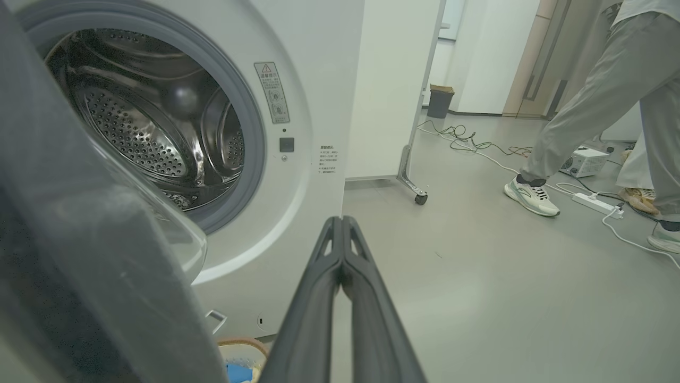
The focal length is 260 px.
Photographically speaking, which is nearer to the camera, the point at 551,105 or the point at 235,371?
the point at 235,371

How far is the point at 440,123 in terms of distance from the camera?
9.331 ft

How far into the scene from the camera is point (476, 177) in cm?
157.9

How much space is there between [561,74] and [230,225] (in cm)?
467.2

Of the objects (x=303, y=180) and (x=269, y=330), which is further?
(x=269, y=330)

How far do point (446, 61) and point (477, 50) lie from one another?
1.255ft

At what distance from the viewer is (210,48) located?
0.996 feet

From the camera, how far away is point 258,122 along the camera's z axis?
1.191 feet

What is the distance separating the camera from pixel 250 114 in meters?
0.35

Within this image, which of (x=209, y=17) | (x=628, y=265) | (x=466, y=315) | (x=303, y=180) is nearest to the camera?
(x=209, y=17)

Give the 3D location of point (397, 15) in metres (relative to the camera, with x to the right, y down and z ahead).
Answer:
(0.227, -0.638, 0.960)

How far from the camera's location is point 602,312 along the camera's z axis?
0.74 m

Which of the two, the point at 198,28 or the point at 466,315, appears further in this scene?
the point at 466,315

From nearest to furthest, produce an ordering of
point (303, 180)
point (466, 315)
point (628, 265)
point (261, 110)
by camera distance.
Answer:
point (261, 110) < point (303, 180) < point (466, 315) < point (628, 265)

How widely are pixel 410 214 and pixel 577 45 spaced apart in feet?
13.27

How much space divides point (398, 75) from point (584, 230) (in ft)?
3.57

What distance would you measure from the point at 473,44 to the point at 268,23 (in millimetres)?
3328

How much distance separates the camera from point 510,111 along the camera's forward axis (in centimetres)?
347.5

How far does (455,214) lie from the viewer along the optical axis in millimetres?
1169

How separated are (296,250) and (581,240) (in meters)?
1.26

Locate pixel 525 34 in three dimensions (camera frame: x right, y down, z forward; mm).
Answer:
(2211, -1788, 2964)

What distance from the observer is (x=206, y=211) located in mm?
418

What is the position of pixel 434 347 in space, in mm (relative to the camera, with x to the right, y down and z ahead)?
(234, 385, 623)
